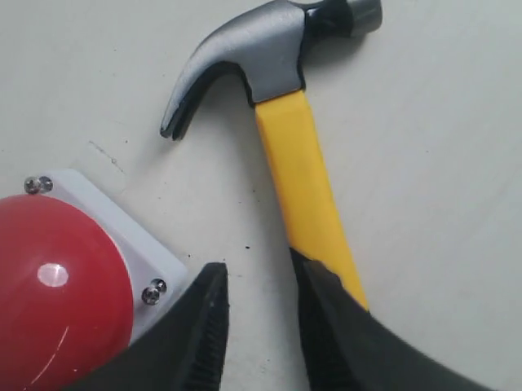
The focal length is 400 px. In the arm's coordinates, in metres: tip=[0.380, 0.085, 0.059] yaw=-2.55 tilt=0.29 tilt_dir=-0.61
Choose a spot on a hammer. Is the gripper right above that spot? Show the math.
Hammer: at (262, 45)
Where the gripper would land: (277, 235)
Error right in the picture: about -0.007 m
Error up in the picture: about 0.086 m
Picture right, in the arm's axes = (cos(yaw), sin(yaw)) = (cos(-2.55), sin(-2.55)) = (-0.830, -0.558)
Picture up, in the arm's axes = (-sin(yaw), cos(yaw)) = (0.558, -0.830)
Move = error right * picture right + error up * picture up = -0.007 * (-0.830, -0.558) + 0.086 * (0.558, -0.830) = (0.054, -0.067) m
New position = tip + move = (0.380, 0.085) + (0.054, -0.067) = (0.434, 0.018) m
Distance to move = sqrt(0.054^2 + (-0.067)^2) = 0.086 m
Lined up (within 0.02 m)? 0.086 >= 0.02, so no
